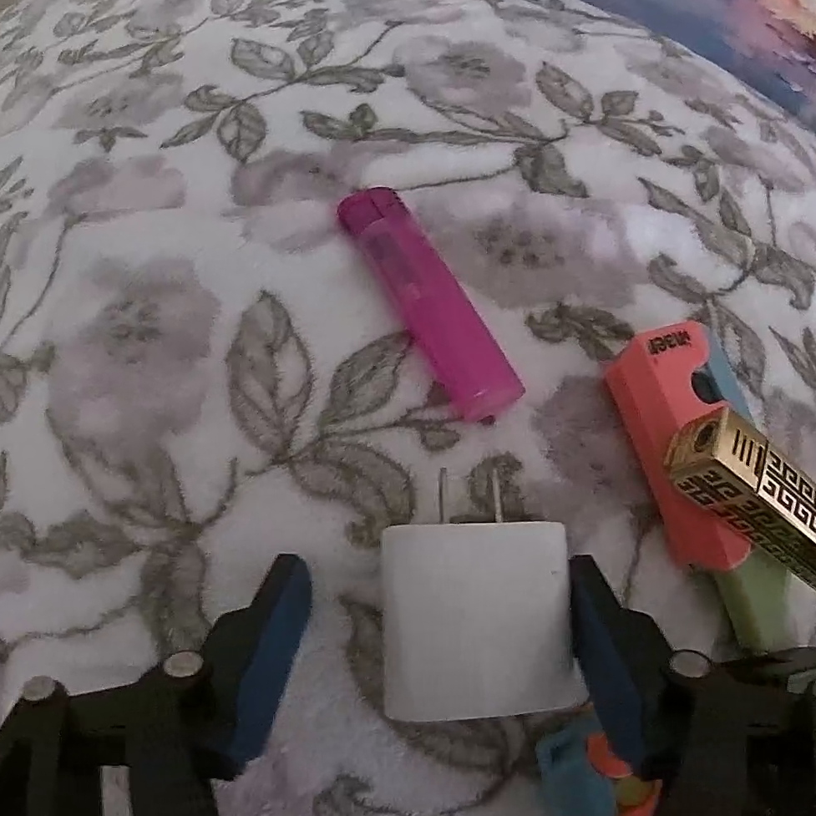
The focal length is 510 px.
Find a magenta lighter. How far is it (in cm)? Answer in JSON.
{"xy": [428, 304], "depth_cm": 14.1}
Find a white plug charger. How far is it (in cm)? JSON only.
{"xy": [480, 625], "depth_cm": 10.0}
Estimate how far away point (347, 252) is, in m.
0.153
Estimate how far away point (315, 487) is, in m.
0.131
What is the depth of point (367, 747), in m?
0.111
